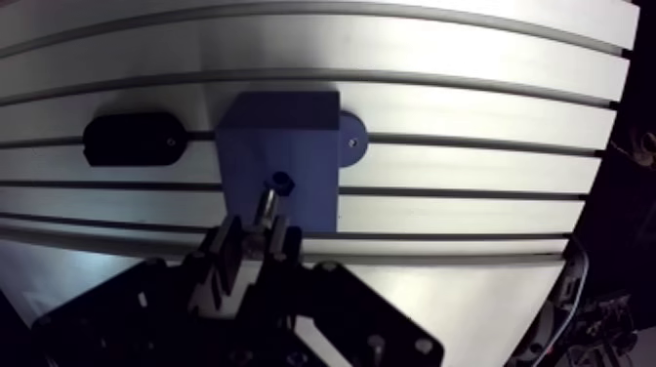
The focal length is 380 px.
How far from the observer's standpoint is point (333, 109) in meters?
0.238

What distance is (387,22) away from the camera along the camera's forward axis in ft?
0.781

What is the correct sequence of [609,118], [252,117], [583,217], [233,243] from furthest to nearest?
1. [583,217]
2. [609,118]
3. [252,117]
4. [233,243]

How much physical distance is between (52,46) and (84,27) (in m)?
0.039

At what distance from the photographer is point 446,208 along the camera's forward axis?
0.324 m

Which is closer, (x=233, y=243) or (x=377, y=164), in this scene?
(x=233, y=243)

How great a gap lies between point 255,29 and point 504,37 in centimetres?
18.2

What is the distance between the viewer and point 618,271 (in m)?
1.703

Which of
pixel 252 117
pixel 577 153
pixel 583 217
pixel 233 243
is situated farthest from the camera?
pixel 583 217

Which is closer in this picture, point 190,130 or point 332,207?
point 332,207

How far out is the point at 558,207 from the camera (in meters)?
0.319

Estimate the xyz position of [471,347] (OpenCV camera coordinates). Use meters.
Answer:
(0.193, 0.202, 0.434)

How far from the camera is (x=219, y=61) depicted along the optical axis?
0.257 m

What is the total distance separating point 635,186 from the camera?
1.395 metres

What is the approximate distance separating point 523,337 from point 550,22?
0.401m

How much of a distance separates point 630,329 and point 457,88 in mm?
2432

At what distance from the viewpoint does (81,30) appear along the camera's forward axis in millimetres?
243

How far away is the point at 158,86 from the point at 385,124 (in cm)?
18.1

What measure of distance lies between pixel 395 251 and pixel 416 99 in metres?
0.153

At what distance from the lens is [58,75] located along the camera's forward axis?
258 mm

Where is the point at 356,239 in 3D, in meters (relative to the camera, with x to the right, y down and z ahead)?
(0.031, 0.043, 0.348)

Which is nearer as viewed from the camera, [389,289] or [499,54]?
[499,54]

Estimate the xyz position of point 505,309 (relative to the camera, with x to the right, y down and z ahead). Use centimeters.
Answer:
(21.3, 13.6, 38.8)
